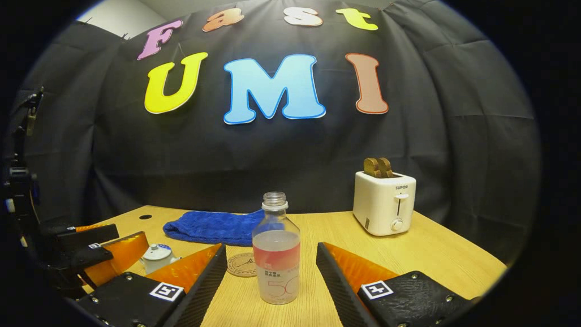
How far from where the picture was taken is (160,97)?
64.5cm

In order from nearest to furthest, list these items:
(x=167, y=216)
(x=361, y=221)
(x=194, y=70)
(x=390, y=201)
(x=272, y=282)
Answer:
(x=272, y=282) → (x=390, y=201) → (x=361, y=221) → (x=167, y=216) → (x=194, y=70)

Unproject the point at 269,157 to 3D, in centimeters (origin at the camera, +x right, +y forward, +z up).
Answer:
(-7.5, 63.5, 2.4)

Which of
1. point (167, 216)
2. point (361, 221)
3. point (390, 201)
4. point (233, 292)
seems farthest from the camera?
point (167, 216)

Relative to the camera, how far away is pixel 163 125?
0.656m

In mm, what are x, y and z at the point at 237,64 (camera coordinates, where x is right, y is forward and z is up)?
(-208, 635, 477)

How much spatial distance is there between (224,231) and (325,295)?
30.7cm

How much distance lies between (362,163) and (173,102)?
82.5cm

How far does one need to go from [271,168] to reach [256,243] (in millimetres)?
466

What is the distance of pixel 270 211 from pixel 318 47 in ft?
2.506

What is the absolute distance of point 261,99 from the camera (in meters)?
0.629

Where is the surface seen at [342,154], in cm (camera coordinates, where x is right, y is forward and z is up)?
(18.2, 61.6, 3.7)

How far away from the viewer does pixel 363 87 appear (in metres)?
0.600

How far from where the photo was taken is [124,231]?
387mm

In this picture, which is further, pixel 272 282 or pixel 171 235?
pixel 171 235

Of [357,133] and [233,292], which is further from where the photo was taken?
[357,133]

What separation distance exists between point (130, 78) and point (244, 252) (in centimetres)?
123.6

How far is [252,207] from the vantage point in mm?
650

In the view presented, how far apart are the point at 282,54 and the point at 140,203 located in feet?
3.489

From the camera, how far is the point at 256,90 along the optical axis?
2.065ft

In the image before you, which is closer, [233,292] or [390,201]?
[233,292]

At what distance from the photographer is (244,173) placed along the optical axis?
64.4 cm

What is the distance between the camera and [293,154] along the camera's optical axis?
0.628m
